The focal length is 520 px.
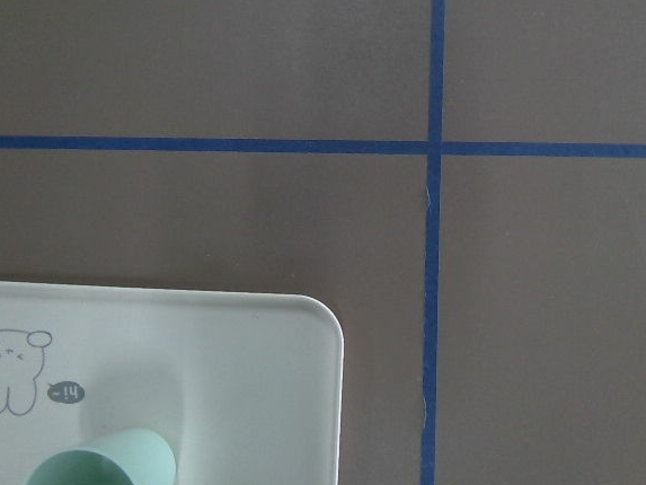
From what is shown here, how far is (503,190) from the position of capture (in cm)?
38.1

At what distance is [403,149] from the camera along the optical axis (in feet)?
1.27

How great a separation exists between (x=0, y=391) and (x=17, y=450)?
46mm

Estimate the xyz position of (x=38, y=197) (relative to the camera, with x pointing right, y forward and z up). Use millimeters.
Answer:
(-220, 406, 34)

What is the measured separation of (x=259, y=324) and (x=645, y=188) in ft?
0.98

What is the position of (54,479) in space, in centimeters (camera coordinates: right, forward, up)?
(-16.8, 32.6, -14.9)

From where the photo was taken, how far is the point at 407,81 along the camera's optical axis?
39.2cm

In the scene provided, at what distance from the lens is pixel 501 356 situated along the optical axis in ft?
1.22

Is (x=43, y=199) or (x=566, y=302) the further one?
(x=43, y=199)

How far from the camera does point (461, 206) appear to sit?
0.38 metres

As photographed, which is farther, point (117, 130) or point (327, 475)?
point (117, 130)

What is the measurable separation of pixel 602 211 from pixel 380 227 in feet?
0.53

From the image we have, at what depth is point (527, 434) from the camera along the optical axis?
1.204ft

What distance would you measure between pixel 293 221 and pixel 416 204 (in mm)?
92

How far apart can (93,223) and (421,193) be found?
0.25 m

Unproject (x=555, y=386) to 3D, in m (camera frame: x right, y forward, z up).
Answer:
(0.166, 0.368, -0.103)

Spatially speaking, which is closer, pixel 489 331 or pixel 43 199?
pixel 489 331

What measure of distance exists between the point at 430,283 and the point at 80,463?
26.7cm

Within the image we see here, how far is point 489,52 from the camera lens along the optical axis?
0.39 metres

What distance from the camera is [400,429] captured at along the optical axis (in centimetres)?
37.3

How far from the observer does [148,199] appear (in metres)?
0.40
